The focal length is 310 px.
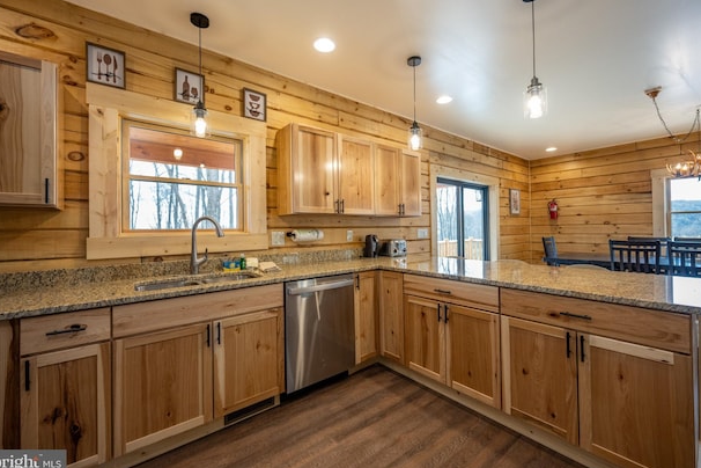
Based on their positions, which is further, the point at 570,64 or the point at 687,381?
the point at 570,64

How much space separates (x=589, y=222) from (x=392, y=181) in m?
4.24

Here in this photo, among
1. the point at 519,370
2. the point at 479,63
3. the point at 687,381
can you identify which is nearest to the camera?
the point at 687,381

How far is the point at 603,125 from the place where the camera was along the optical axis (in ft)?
13.3

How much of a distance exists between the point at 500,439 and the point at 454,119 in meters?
3.39

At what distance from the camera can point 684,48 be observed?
2.28 m

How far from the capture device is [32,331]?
135 centimetres

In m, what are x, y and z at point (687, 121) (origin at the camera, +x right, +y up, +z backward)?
(4.30, 1.44, -3.82)

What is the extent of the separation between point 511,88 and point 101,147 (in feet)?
11.2

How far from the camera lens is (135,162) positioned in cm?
213

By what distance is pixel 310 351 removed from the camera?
2.23m

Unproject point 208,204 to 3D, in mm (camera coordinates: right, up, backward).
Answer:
(-1109, 234, -2430)

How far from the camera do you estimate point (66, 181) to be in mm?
1848

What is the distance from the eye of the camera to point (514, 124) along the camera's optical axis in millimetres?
4016

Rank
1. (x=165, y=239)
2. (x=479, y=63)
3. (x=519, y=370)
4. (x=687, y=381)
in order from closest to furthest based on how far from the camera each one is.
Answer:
(x=687, y=381), (x=519, y=370), (x=165, y=239), (x=479, y=63)

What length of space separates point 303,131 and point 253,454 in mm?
2242

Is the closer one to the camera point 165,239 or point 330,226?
point 165,239

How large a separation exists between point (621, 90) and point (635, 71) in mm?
443

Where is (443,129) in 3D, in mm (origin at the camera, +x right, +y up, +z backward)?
(1286, 1448, -4197)

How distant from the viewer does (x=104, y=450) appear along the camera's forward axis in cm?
151

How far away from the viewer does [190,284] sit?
6.62 feet

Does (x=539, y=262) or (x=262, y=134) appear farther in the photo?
(x=539, y=262)

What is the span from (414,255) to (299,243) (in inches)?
59.4
